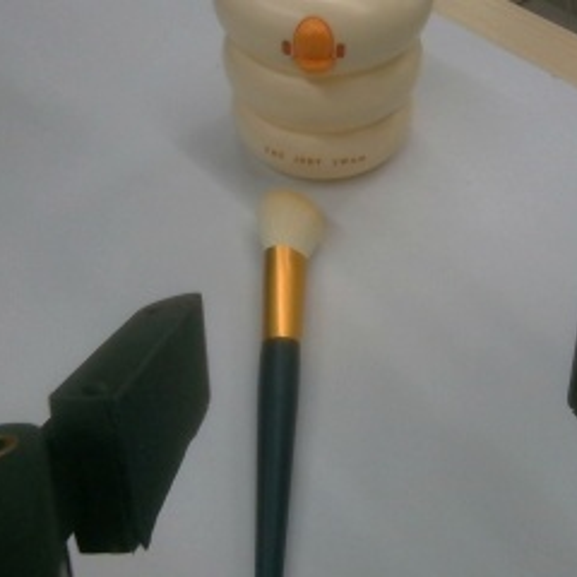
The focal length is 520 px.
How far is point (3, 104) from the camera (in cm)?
32.1
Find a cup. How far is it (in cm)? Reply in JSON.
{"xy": [318, 82], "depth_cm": 23.5}
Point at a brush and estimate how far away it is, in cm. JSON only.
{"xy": [282, 361], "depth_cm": 21.1}
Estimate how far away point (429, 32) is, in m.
0.379
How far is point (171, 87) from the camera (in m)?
0.334
